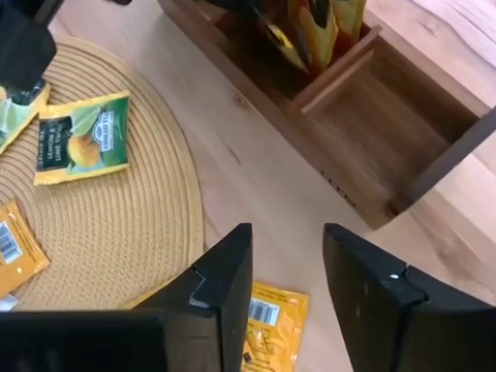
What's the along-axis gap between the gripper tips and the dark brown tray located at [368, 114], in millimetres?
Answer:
131 millimetres in the pointing direction.
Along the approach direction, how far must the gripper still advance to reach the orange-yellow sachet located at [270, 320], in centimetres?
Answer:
6.7 centimetres forward.
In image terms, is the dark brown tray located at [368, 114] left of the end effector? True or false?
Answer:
false
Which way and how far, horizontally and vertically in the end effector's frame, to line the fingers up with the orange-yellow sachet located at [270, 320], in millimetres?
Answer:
The gripper should go 6 millimetres left and 92 millimetres down.
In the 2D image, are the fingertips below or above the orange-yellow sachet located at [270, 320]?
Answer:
The fingertips appear above the orange-yellow sachet located at [270, 320] in the 2D image.
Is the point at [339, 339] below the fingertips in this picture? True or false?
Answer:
True.
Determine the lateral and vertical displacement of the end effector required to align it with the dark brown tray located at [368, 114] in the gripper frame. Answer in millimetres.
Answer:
The sideways and vertical offset from the gripper's axis to the dark brown tray located at [368, 114] is 59 millimetres right and 22 millimetres up.
